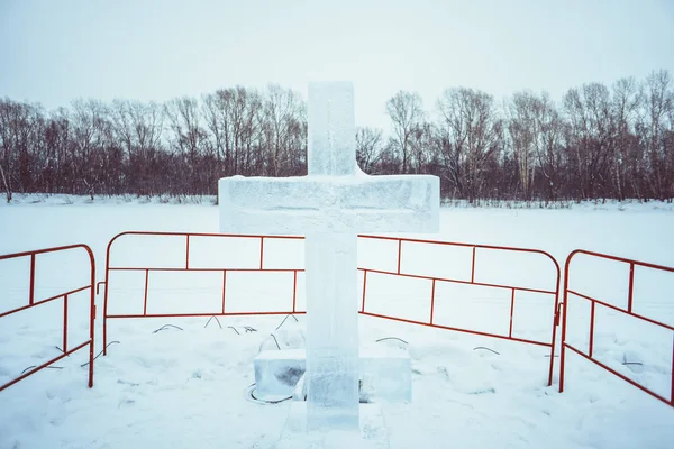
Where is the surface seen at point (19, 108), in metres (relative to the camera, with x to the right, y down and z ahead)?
(-31.05, -11.38, 36.69)

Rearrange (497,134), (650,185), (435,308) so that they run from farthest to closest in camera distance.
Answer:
(497,134) > (650,185) > (435,308)

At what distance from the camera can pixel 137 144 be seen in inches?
1485

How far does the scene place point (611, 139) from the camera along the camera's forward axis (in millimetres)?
29078

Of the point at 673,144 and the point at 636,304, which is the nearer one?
the point at 636,304

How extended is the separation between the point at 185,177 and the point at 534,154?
30006 mm

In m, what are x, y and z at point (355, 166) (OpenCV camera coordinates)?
(0.13, -0.41, 2.66)

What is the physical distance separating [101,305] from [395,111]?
106ft

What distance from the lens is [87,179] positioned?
3600cm

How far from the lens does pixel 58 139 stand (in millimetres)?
37156

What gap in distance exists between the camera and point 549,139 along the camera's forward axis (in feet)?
102

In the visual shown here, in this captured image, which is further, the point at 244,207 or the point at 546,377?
the point at 546,377

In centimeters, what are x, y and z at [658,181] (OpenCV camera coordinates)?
(2272, -305, 2647)

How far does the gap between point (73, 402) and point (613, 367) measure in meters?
5.07

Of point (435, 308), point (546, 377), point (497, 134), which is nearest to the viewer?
point (546, 377)

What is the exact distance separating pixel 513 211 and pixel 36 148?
1693 inches

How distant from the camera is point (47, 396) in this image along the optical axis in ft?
10.9

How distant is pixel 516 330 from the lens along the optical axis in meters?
4.98

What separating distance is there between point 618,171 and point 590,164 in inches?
100

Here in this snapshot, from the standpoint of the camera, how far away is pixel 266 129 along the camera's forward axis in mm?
32625

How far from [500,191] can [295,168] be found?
17.5m

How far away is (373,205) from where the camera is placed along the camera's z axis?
8.35 ft

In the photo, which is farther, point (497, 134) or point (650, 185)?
point (497, 134)
